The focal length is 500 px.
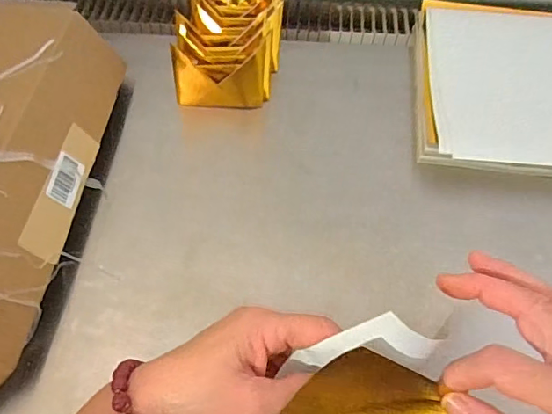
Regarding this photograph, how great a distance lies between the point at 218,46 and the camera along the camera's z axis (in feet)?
1.84

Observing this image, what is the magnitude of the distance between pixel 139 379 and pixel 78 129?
0.903 feet

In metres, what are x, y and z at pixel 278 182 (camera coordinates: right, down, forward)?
(0.001, -0.024, 0.503)

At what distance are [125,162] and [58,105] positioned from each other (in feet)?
0.31

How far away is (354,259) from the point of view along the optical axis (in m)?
0.46

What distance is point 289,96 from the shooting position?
0.57 metres

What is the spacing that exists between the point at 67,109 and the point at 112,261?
0.15 m

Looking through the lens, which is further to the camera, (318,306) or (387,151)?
(387,151)

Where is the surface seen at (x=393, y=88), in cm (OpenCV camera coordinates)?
(13.0, -13.4, 58.6)

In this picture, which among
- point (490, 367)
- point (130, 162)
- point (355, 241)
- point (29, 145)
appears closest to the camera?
point (490, 367)

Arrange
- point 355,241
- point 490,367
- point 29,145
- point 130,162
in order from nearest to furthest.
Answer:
point 490,367 < point 29,145 < point 355,241 < point 130,162

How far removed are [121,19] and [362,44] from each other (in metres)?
0.32

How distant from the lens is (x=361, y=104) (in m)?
0.57

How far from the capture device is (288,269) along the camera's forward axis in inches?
18.03

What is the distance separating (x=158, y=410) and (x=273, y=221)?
0.765 ft

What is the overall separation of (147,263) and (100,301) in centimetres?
5.3

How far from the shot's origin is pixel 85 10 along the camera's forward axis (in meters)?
0.66

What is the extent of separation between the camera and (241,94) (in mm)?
550

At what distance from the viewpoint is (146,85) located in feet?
1.93

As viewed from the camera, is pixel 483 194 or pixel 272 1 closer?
pixel 483 194

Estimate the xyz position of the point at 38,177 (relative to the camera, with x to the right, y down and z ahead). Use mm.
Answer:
(-210, -26, 422)

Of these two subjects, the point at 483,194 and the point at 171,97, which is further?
the point at 171,97

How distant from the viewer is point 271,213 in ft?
1.59
